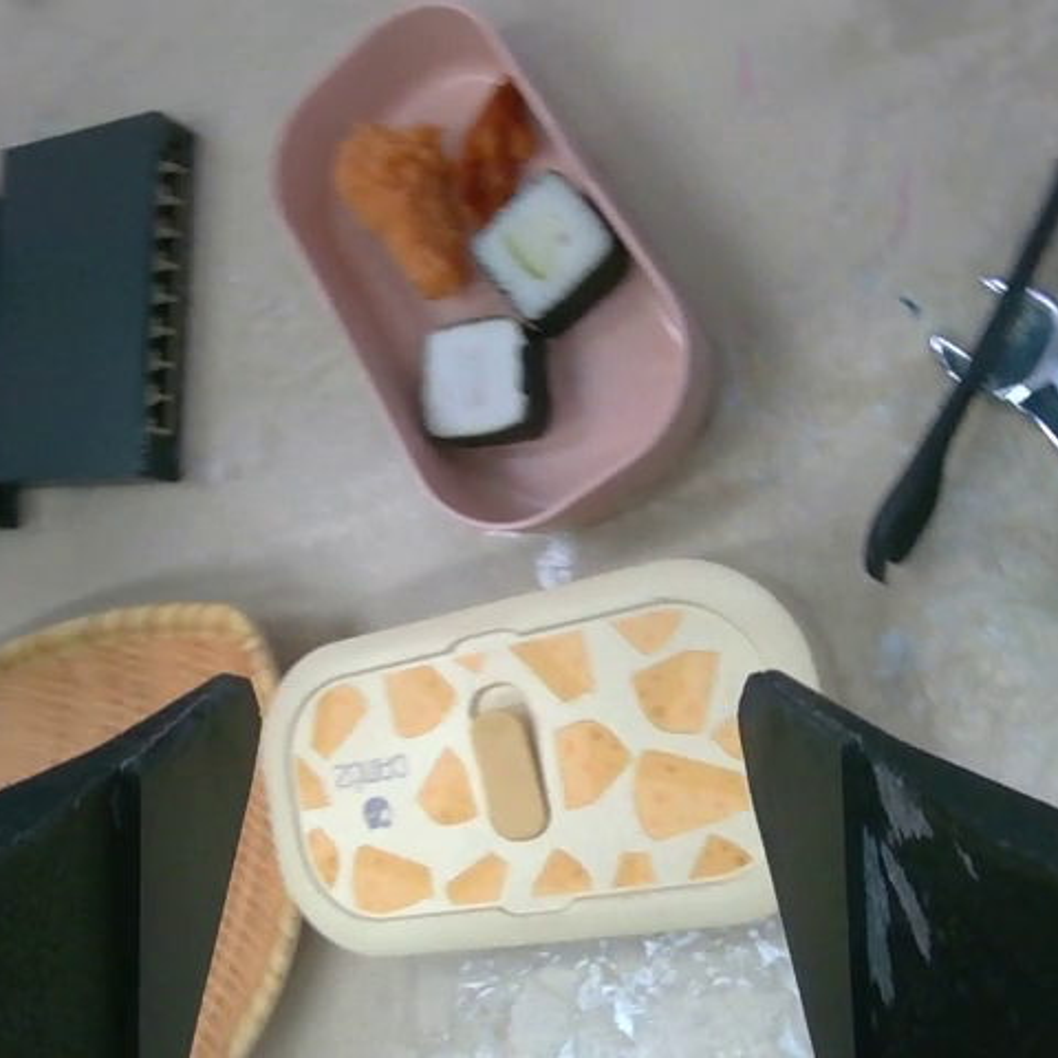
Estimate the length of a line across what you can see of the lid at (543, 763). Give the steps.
True span ≈ 10.1 cm
Edges: (528, 597), (560, 939)
Span in the image = √((560 − 528)² + (939 − 597)²) = 343 px
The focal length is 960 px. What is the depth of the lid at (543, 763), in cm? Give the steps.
Distance from the camera = focal length × true span / span in the image = 960 × 10.1 / 343 = 28.3 cm
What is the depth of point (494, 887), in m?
0.289
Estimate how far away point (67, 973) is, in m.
0.084
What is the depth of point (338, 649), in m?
0.321
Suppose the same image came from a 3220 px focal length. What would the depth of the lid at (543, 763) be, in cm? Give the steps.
Distance from the camera = focal length × true span / span in the image = 3220 × 10.1 / 343 = 94.8 cm
